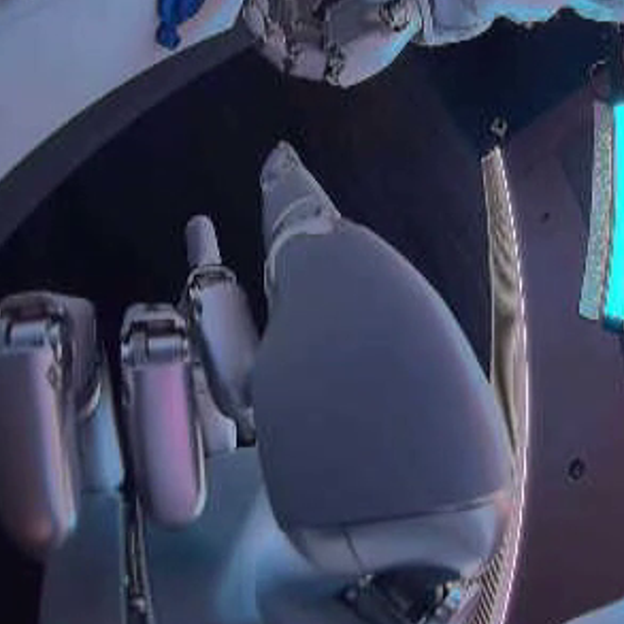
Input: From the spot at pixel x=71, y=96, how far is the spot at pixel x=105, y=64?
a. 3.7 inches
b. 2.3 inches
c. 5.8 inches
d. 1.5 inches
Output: d. 1.5 inches
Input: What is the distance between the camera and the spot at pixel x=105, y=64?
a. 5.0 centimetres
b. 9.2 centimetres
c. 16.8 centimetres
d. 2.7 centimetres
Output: c. 16.8 centimetres
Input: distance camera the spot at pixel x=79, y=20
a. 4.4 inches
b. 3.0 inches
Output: a. 4.4 inches
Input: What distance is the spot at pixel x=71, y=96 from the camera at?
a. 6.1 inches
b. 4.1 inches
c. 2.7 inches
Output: a. 6.1 inches
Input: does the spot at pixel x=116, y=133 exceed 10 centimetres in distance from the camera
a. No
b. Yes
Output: b. Yes
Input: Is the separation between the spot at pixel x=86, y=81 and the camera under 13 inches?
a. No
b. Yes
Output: b. Yes
